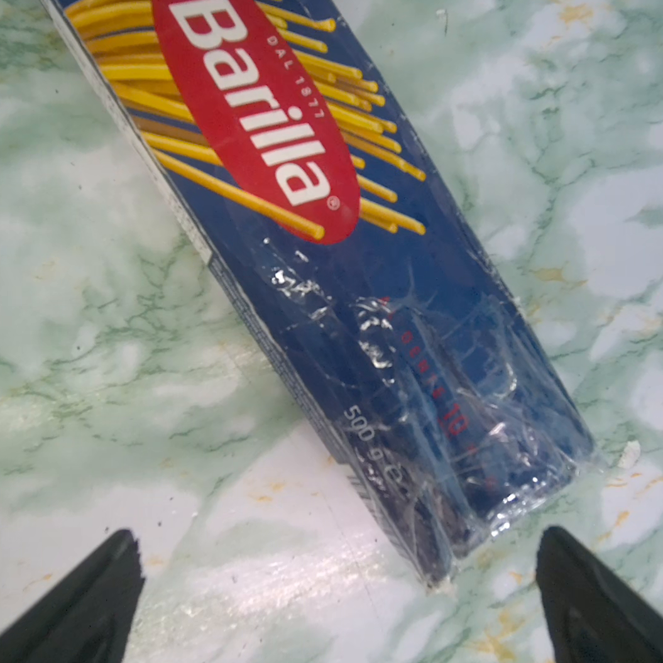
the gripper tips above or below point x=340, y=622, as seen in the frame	Above.
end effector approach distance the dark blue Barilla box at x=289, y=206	0.047 meters.
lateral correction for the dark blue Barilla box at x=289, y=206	Left.
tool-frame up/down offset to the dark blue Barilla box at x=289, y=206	Up 0.061 meters.
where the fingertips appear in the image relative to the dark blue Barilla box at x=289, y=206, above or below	Below.
